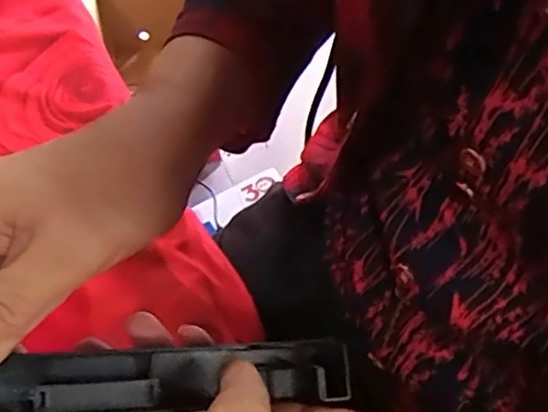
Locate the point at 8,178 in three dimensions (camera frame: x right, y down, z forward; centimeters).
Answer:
(-9.2, -1.0, 21.4)

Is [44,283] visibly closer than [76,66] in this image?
Yes

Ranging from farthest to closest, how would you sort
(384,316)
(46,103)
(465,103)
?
1. (46,103)
2. (384,316)
3. (465,103)

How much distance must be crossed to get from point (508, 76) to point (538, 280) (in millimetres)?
86

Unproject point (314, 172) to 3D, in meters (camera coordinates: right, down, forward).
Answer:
(0.029, -0.024, 0.453)

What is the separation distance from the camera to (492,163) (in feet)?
0.761

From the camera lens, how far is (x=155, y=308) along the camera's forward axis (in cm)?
34.9

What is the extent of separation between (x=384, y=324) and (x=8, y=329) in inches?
7.65

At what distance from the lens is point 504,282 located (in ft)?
0.875

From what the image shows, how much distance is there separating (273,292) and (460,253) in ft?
0.586

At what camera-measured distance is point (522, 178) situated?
22.5 centimetres

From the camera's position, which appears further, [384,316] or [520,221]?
[384,316]

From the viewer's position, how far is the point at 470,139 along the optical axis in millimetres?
236

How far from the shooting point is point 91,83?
48.1 centimetres

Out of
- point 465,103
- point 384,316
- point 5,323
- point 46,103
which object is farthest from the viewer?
point 46,103

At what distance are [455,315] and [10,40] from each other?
0.434 m

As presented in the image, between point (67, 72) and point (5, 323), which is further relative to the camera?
point (67, 72)

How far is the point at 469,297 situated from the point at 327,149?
0.197 metres

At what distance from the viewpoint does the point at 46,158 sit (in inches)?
8.68

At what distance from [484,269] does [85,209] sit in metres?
0.169

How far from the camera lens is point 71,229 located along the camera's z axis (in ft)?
0.695

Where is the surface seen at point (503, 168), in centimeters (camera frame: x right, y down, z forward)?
(8.4, -1.4, 23.1)

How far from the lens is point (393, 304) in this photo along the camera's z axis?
335 millimetres
